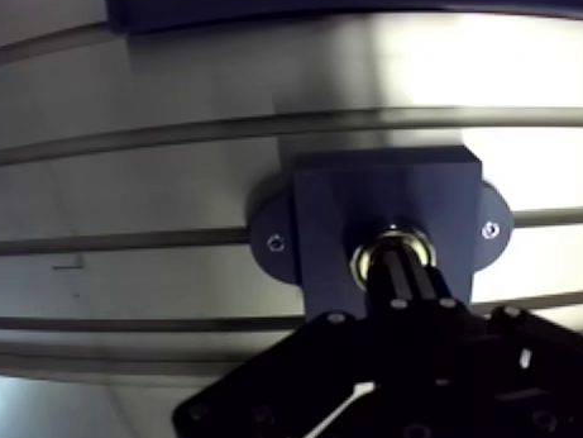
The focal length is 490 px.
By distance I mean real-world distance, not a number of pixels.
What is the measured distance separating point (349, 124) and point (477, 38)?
6.6 centimetres

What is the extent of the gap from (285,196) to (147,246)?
2.98 inches

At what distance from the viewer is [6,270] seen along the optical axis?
0.238 meters

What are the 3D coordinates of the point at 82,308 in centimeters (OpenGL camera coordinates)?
(-11.4, -4.8, -24.4)

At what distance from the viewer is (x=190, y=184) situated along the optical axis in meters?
0.213

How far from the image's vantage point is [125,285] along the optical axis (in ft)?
0.777

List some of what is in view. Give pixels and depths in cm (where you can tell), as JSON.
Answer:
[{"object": "brassy metal ring", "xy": [392, 243]}, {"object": "dark block", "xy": [331, 203], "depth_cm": 18.8}]

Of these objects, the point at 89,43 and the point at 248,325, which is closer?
the point at 89,43

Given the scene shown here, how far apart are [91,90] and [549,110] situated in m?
0.207

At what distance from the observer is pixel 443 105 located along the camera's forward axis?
19.4cm

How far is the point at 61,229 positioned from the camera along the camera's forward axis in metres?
0.226

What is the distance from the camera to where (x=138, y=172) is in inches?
8.34

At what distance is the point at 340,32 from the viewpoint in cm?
18.4

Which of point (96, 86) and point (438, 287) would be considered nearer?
point (438, 287)

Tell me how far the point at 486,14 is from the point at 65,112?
189 millimetres

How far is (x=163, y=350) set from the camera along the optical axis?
254 millimetres

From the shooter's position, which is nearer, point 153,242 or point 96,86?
point 96,86

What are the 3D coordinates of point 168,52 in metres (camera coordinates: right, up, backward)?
(-0.052, 0.069, -0.190)
